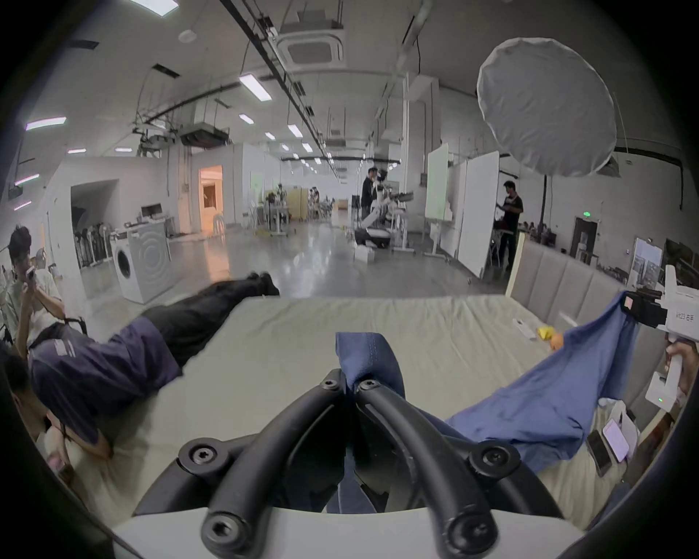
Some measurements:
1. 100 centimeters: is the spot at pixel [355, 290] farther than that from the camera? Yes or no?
Yes
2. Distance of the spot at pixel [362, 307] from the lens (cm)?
Approx. 91.5 centimeters
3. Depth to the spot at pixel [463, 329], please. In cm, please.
Approx. 74.3 centimeters
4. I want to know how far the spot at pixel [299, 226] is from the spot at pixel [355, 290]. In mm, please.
Approx. 4789 millimeters
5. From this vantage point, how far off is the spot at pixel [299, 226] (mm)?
Approx. 6349 millimeters
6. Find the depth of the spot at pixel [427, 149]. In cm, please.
Approx. 483.8 centimeters
